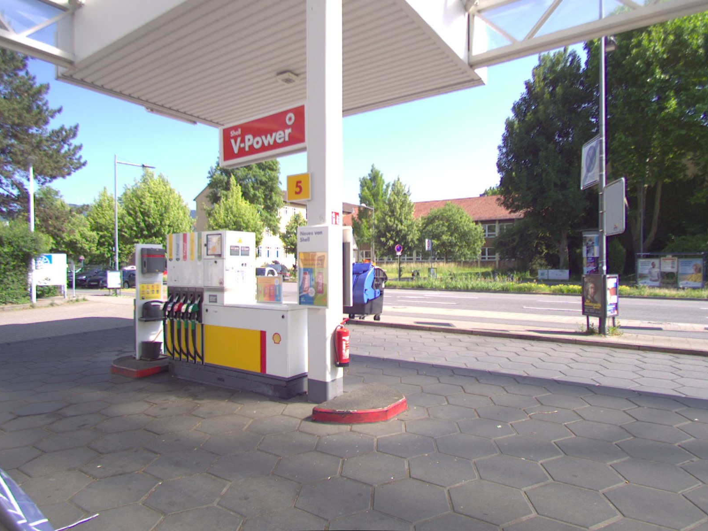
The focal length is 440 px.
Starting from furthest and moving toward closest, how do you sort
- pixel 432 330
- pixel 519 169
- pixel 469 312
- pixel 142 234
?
pixel 519 169
pixel 142 234
pixel 469 312
pixel 432 330

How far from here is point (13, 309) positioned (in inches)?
642

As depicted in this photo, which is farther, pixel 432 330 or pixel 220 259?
pixel 432 330

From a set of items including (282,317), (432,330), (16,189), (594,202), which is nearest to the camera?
(282,317)

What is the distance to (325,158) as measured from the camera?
4694 mm

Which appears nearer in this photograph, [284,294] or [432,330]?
[284,294]

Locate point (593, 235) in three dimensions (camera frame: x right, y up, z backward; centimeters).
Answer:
(1971, 242, -3637)

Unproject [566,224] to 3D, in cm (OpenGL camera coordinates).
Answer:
(1838, 349, -3825)

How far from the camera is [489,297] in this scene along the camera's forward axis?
75.0 feet

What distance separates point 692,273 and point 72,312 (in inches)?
1355

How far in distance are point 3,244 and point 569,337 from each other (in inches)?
733

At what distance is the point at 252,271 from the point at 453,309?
1216 cm

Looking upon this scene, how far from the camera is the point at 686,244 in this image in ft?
108

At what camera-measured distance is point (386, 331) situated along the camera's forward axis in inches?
389

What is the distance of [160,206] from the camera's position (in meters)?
31.5

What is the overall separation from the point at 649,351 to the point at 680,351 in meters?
0.52

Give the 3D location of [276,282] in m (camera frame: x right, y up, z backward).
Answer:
(-0.93, -0.19, -5.30)

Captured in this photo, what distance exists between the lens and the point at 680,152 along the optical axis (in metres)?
33.3

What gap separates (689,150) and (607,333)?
107 feet

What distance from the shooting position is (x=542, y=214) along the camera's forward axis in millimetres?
38185

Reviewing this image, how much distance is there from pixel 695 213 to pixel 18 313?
4783 cm

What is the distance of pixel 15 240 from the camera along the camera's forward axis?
16.2m

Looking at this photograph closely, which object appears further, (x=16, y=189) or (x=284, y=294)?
(x=16, y=189)
